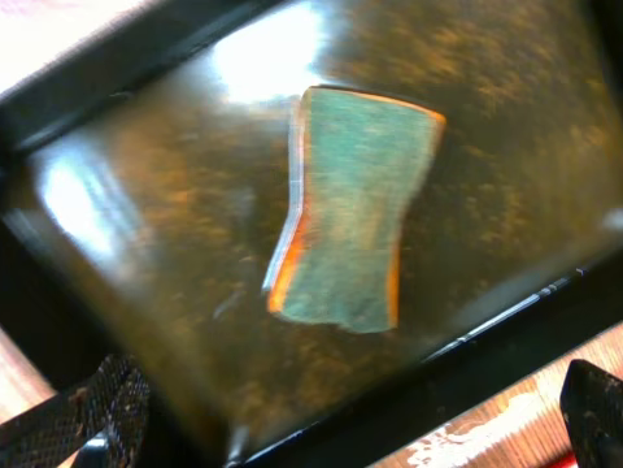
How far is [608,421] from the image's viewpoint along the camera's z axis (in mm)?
72

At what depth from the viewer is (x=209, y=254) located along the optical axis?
19.5 centimetres

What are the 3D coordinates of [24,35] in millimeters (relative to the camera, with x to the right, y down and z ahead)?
(-114, -79, 179)

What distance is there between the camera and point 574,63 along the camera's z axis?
0.576 feet

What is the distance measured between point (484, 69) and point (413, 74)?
0.032 m

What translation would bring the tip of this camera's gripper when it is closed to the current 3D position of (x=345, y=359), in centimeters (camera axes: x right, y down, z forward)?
(0.8, 2.7, 11.0)

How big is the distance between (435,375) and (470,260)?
5.6 cm

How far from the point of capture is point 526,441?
0.217 metres

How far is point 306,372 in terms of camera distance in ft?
0.677

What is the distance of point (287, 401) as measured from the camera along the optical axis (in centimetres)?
20.9

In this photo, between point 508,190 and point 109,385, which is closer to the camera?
point 109,385

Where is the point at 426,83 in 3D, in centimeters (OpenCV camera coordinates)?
(5.0, -6.5, 17.8)

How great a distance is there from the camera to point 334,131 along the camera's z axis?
0.599ft

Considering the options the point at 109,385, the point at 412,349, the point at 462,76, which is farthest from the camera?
the point at 412,349

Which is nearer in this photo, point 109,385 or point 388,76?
point 109,385

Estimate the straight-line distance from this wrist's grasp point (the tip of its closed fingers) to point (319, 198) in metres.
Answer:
0.106

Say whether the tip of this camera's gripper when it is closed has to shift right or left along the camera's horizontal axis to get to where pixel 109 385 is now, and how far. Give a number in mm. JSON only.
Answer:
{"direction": "left", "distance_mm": 48}

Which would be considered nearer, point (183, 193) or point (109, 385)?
point (109, 385)

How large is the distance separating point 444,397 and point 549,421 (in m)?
0.086

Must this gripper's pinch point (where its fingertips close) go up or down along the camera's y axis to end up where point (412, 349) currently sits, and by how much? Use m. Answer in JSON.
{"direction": "down", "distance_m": 0.023}

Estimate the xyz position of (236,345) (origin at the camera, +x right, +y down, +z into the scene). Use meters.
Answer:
(-0.035, 0.052, 0.204)

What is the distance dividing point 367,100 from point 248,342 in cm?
12.3

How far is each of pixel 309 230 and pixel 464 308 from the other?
0.276ft

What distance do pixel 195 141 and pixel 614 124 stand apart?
0.620ft

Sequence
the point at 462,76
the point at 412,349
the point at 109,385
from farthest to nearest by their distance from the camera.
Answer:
the point at 412,349
the point at 462,76
the point at 109,385

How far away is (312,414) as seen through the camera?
0.210 meters

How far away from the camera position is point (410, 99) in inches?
7.07
